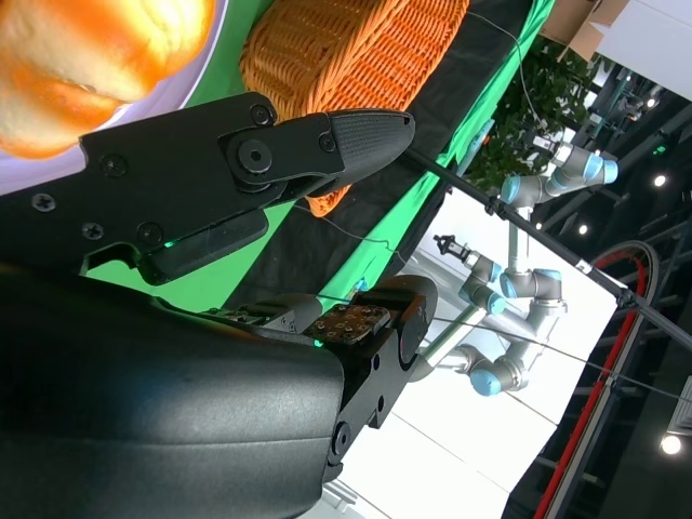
The straight-line distance between the surface at <493, 424> and the surface at <548, 66> is 369cm.
Going straight from the surface at <341, 43> to the surface at <579, 119> covers 472cm.
In camera coordinates, the surface at <341, 43> has a depth of 25cm.
In terms of distance to the camera, between the surface at <457, 324> and the surface at <493, 424> the larger belongs to the surface at <493, 424>.
In this image, the depth of the surface at <529, 277> is roughly 174cm.
Checking the surface at <373, 470> against the surface at <579, 119>, the farther from the camera turns out to be the surface at <579, 119>.
From where the picture was taken, the surface at <548, 66> is about 411cm away.
The estimated distance from the surface at <529, 277> to the surface at <373, 470> is 109cm.
